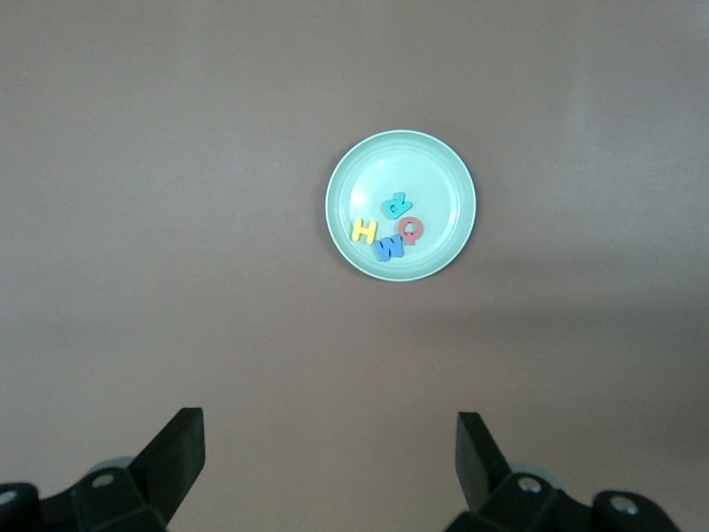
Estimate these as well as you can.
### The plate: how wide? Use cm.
19.8

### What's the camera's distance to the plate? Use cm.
58.3

